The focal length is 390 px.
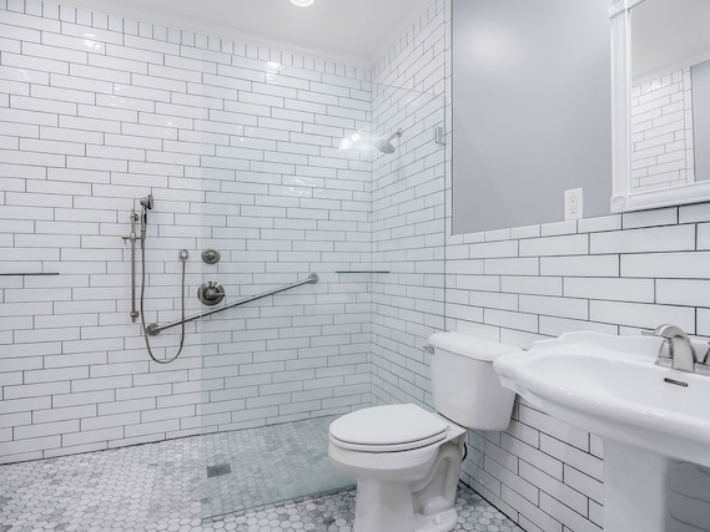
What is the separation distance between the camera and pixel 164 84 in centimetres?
245

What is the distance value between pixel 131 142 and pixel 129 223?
50cm

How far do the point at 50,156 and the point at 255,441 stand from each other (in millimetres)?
2004

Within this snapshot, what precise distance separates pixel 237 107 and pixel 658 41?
1741 millimetres

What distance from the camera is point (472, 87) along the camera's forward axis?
77.1 inches

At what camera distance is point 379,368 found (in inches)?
88.1

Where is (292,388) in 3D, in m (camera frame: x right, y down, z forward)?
(-0.33, 0.65, 2.06)

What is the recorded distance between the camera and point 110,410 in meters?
2.34

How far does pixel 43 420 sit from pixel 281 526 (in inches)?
63.1

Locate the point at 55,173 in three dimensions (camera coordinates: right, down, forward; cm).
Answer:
(-174, -54, 224)

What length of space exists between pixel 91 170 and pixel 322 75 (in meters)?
1.56

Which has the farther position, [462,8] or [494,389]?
[462,8]

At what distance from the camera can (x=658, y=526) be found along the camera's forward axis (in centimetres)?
90

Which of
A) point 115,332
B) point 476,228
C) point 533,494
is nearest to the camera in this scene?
point 533,494

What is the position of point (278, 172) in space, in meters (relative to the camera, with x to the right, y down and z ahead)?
(-0.40, -0.49, 2.01)

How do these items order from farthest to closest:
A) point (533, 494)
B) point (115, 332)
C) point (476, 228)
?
point (115, 332)
point (476, 228)
point (533, 494)

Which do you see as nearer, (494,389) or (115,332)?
(494,389)

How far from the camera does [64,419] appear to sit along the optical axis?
2.26m

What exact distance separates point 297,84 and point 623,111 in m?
1.69

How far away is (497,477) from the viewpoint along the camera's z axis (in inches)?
70.3

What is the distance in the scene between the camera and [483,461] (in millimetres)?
1877

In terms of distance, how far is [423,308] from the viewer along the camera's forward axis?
2.23 m

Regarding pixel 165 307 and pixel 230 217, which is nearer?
pixel 230 217
